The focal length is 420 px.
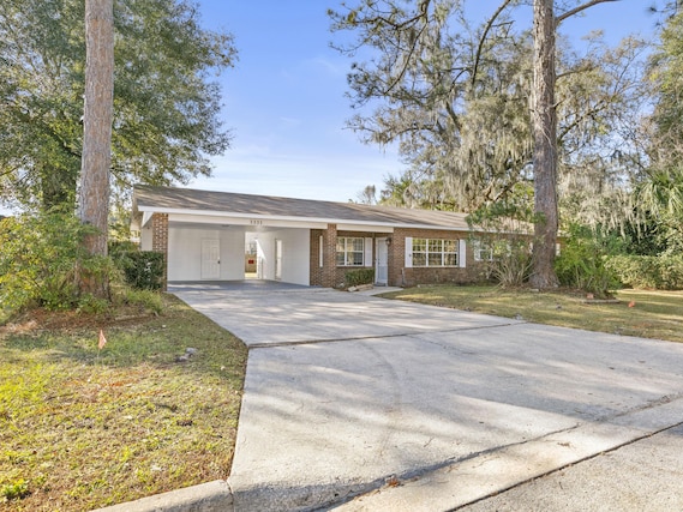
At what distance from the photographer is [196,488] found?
226 centimetres

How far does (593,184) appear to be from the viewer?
1863 centimetres

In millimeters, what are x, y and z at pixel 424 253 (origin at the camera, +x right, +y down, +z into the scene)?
(3420, -98, 17131)

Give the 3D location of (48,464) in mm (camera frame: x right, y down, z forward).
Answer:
(-1708, 1219, 2443)

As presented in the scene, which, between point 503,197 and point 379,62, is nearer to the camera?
point 379,62

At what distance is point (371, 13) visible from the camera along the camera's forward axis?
11.9m

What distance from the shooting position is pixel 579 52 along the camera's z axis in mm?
17782

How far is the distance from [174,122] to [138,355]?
1240cm

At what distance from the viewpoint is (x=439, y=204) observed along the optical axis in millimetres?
28543

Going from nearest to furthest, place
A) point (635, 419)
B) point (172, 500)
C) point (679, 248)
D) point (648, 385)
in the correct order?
point (172, 500) → point (635, 419) → point (648, 385) → point (679, 248)

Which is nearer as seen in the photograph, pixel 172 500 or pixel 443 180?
pixel 172 500

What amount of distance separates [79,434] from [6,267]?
186 inches

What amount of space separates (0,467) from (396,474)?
2.29 m

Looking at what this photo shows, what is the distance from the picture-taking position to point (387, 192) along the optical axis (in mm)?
37657

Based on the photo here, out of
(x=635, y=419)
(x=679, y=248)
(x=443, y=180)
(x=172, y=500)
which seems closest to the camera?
(x=172, y=500)

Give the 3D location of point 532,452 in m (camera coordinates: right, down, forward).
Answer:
(1.28, 1.32, 2.79)

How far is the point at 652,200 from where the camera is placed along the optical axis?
14783mm

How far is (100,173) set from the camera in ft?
24.2

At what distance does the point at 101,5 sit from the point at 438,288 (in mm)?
12164

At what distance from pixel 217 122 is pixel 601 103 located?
53.0ft

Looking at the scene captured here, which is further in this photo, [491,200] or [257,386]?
[491,200]

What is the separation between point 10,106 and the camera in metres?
13.8

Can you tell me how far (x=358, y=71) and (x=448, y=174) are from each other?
7.40 metres
